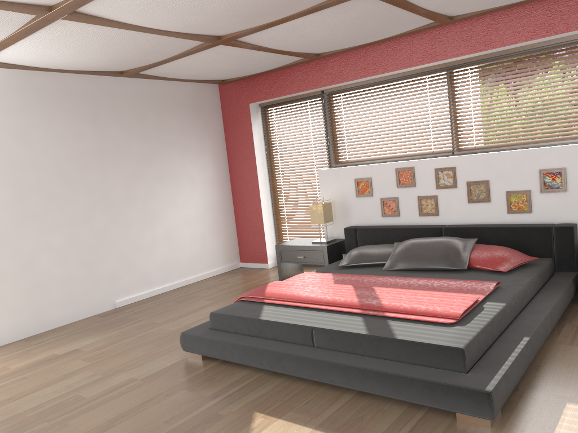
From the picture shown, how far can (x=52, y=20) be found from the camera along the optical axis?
10.3 ft

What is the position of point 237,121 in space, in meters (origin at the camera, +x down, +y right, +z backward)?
(-1.22, -0.66, -6.41)

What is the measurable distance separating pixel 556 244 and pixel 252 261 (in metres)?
3.71

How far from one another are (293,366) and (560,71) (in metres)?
3.38

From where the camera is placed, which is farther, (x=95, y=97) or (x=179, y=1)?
(x=95, y=97)

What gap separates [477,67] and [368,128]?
4.19 ft

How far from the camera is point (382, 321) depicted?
3.00 metres

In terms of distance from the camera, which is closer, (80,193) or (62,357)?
(62,357)

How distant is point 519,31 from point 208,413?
388 cm

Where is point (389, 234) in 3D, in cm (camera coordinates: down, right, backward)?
(18, 100, -497)

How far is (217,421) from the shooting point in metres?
2.64

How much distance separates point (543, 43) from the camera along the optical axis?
4285 mm

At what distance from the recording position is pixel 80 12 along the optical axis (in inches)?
123

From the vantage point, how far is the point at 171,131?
19.4ft

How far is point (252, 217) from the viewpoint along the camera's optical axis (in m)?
6.49

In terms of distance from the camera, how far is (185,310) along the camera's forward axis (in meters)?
4.87

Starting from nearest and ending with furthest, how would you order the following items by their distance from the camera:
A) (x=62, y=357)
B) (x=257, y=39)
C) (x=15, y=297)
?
(x=62, y=357), (x=257, y=39), (x=15, y=297)

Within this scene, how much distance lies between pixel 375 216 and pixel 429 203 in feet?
2.05

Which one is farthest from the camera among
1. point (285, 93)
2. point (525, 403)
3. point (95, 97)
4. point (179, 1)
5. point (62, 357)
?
point (285, 93)

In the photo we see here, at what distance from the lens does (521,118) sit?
4.51 m

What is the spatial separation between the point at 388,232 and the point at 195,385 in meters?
2.60

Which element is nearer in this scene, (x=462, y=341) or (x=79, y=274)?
(x=462, y=341)

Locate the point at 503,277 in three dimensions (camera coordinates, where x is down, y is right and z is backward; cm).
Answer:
(44, 157, -366)
